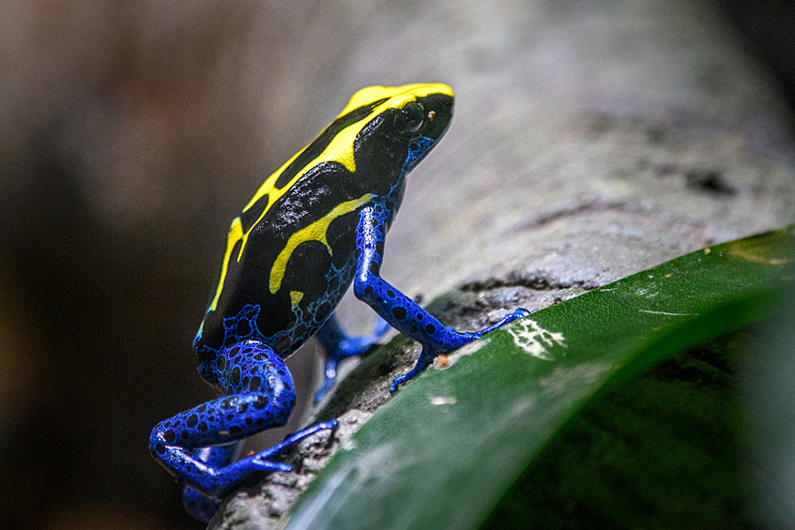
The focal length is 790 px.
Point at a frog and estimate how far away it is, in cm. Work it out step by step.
Pixel: (307, 286)
Edge pixels: (187, 507), (420, 83)
Size in pixels = √((420 - 187)² + (507 - 83)²) = 484 px
Physical size ≈ 6.0 cm
Depth = focal length × physical size / size in pixels = 790 × 6.0 / 484 = 9.8 cm
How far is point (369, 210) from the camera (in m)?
0.100
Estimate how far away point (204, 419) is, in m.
0.088
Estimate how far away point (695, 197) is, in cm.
10.9
